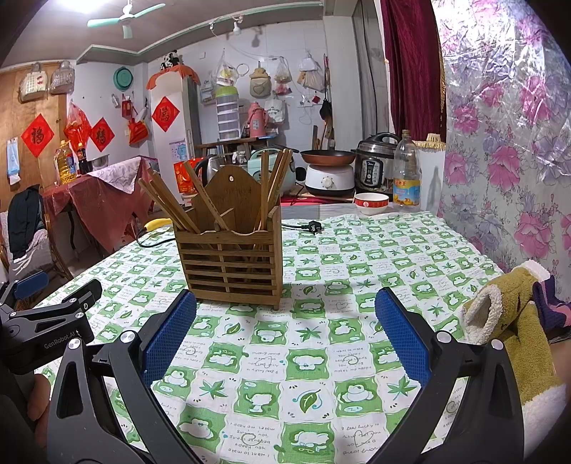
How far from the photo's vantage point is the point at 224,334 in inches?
9.80

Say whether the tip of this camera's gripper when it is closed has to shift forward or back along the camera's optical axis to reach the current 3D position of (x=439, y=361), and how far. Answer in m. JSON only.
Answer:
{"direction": "back", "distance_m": 0.085}

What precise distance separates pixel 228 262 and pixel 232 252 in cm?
1.9

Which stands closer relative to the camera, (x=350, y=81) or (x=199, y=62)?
(x=350, y=81)

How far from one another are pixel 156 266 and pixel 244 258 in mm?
278

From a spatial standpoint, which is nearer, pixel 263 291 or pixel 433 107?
pixel 263 291

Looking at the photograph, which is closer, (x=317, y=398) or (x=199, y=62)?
(x=317, y=398)

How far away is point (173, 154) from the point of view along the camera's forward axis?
227.2 centimetres

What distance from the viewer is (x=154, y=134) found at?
2.174 m

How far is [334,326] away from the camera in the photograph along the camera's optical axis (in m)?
0.255

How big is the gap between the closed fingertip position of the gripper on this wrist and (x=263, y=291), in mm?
182

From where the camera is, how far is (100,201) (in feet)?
3.882

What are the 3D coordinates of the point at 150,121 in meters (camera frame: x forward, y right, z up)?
(2.331, -1.859, 1.466)

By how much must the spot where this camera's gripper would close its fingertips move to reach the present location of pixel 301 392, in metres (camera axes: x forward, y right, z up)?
(0.039, 0.014, -0.122)

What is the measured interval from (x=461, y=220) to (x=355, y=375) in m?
0.608

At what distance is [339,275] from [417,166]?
1.866ft

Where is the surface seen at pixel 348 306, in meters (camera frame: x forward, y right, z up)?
(0.289, 0.089, -0.110)

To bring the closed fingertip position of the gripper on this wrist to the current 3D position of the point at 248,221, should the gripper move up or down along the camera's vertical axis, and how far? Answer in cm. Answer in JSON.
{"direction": "up", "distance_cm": 4.6}

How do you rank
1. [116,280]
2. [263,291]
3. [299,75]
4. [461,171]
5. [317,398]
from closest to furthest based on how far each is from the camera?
1. [317,398]
2. [263,291]
3. [116,280]
4. [461,171]
5. [299,75]

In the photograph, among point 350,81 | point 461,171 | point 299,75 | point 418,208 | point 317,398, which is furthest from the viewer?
point 299,75

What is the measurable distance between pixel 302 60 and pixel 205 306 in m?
2.590

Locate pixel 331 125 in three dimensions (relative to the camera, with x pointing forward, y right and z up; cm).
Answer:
(217.5, 49.9, 112.2)

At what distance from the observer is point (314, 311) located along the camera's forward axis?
28.7cm

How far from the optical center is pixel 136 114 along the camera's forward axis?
2224 mm

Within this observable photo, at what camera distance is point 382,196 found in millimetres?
727

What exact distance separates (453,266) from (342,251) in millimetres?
244

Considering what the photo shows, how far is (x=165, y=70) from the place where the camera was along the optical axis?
179.6cm
